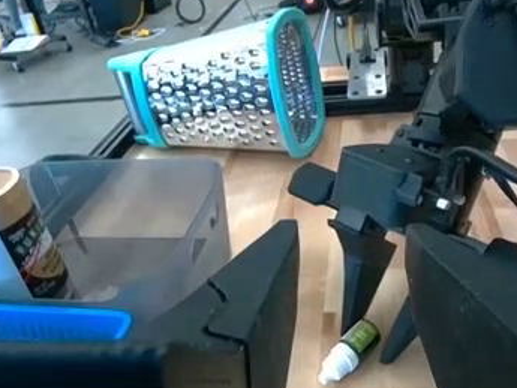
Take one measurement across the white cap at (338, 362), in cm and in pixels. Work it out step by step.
Real span ≈ 2.7 cm
Opposite edges: (319, 382), (351, 350)
Span in the image = √((351 - 319)² + (382 - 350)²) = 45 px
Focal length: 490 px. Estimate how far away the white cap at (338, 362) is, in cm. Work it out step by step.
Depth = focal length · real span / span in the image = 490 · 2.7 / 45 = 29.4 cm
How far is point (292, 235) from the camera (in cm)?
9.7
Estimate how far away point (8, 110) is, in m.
3.082
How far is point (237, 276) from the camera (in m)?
0.077
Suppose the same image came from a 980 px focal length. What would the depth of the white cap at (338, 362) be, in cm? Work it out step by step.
Depth = focal length · real span / span in the image = 980 · 2.7 / 45 = 58.8 cm
